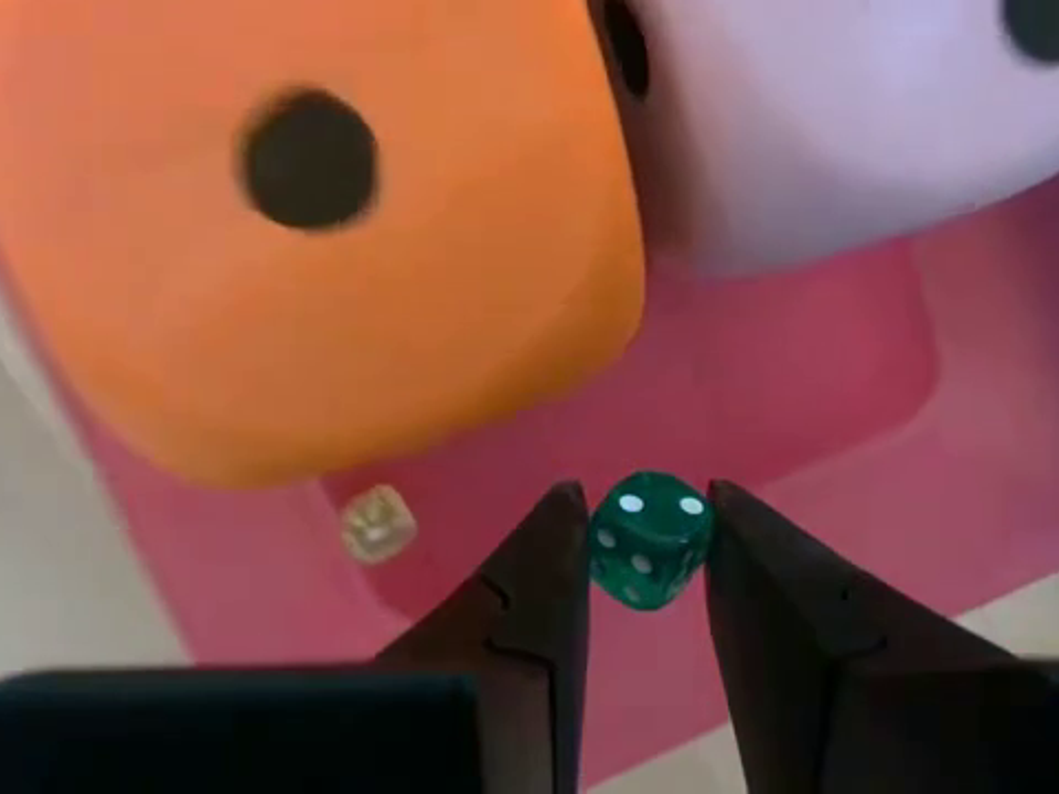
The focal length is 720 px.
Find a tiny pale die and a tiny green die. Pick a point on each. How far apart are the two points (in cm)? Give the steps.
Tiny pale die: at (378, 523), depth ≈ 16.1 cm
Tiny green die: at (651, 548), depth ≈ 9.5 cm
Offset in the image plane ≈ 5.6 cm
Depth offset = 16.1 - 9.5 = 6.6 cm
Distance = sqrt(offset in the image plane^2 + depth offset^2) = sqrt(5.6^2 + 6.6^2) = 8.7 cm
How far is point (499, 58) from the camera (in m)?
0.082
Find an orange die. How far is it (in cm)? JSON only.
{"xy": [303, 221], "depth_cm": 8.2}
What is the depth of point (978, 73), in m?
0.091
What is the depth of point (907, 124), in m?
0.092
